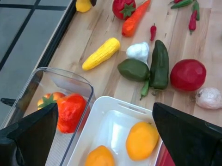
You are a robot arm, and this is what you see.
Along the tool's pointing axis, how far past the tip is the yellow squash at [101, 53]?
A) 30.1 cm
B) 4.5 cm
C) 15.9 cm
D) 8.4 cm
A)
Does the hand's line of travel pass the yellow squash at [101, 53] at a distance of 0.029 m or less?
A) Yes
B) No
A)
